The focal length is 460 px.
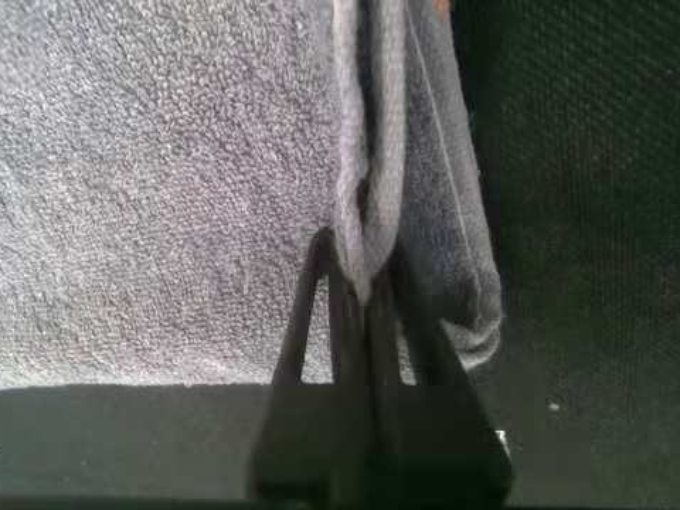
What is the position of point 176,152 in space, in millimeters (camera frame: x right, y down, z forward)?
(-42, -26, 116)

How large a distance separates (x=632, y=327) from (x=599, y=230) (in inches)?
1.33

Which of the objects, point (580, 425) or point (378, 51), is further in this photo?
point (580, 425)

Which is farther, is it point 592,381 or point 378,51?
point 592,381

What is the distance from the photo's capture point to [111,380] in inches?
6.58

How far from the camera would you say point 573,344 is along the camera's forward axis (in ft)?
0.449

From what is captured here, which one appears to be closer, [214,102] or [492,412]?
[214,102]

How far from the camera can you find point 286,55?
3.87 inches

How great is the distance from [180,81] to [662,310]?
0.135 meters

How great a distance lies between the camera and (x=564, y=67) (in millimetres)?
98

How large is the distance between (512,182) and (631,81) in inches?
1.19

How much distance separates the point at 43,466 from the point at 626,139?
1.132 feet

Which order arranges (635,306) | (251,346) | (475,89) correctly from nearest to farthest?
(475,89)
(635,306)
(251,346)

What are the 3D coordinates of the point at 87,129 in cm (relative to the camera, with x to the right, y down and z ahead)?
(-6.6, -3.3, 11.6)

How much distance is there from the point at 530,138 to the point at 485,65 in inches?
0.77

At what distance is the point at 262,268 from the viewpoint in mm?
131

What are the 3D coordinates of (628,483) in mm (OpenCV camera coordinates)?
(101, 80, 164)

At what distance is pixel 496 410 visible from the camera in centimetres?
15.7

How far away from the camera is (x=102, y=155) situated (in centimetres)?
12.0

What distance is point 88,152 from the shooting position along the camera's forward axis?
0.394ft

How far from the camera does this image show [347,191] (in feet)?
0.357

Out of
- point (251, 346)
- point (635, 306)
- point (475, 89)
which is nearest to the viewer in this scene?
point (475, 89)
